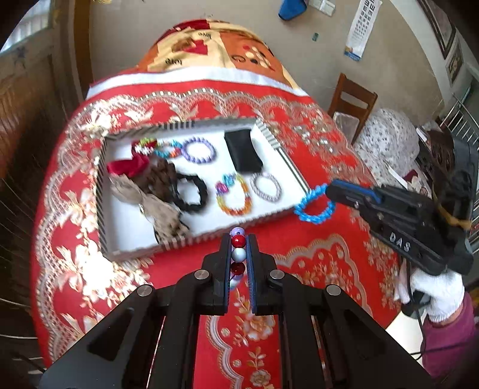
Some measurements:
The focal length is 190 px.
Give the depth of the floral red cloth seen at column 314, row 269 relative to the camera. (Unit: mm) Number only. -> 264
Does the black pouch seen at column 243, row 150 surpass 20 mm in width? Reply YES or NO. -> YES.
Estimate the real-world distance between the patterned blanket seen at column 210, row 45 and the wooden chair seen at column 350, row 102. (Unit: mm) Number only. -> 961
what is distance between the floral red cloth seen at column 314, row 269 and the black scrunchie seen at column 192, row 191
(Unit: mm) Number only. -> 235
Depth reading at the black pouch seen at column 243, row 150? (Unit: mm) Number only. -> 326
